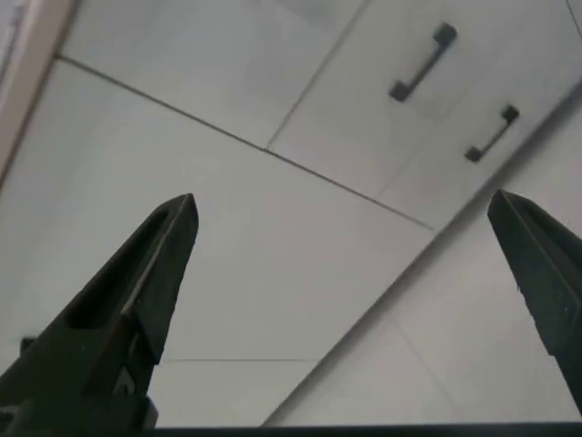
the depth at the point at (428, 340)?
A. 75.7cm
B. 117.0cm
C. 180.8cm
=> A.
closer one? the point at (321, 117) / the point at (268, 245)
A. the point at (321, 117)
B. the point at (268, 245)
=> A.
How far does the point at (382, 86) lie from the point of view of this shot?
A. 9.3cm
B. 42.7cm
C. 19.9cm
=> B.
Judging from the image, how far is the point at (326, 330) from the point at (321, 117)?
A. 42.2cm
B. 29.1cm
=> A.
